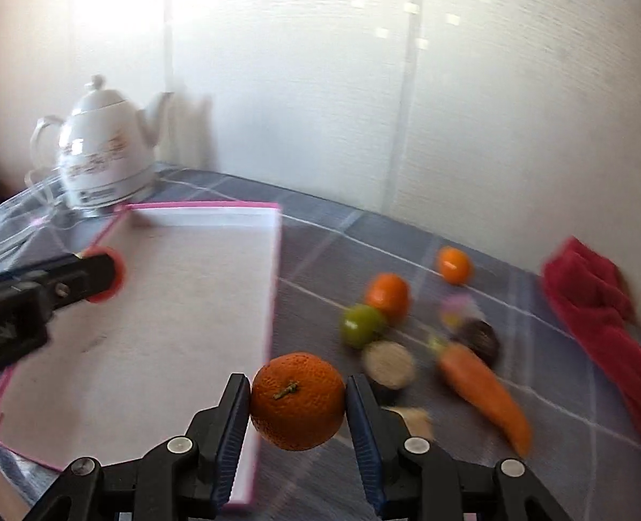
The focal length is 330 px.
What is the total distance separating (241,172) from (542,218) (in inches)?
16.97

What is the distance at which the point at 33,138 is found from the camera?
32.7cm

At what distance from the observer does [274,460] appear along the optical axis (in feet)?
0.54

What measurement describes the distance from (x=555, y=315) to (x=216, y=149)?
52.8cm

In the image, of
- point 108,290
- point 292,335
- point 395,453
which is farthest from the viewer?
point 292,335

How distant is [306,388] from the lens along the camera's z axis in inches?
4.38

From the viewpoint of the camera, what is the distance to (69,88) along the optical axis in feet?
1.90

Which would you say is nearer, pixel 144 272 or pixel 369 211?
pixel 144 272

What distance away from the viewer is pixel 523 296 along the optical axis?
314mm

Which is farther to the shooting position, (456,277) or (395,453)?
(456,277)

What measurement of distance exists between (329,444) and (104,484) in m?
0.15

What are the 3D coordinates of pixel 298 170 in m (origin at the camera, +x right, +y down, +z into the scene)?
(-0.030, -0.128, 0.453)

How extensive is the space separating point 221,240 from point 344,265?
0.435ft

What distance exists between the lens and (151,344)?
220 mm

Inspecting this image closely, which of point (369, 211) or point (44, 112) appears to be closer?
point (369, 211)

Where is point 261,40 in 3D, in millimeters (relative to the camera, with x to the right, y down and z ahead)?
(-73, -302, 371)

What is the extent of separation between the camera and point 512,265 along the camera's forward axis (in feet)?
1.19

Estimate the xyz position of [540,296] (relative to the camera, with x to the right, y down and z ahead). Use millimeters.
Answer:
(255, 34, 317)

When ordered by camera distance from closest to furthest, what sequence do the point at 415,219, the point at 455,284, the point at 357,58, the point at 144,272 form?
the point at 144,272 < the point at 455,284 < the point at 357,58 < the point at 415,219

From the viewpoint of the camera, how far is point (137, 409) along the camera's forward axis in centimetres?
17.4

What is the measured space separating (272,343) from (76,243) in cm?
28.7

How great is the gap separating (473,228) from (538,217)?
0.282 ft

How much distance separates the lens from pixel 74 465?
0.175 ft
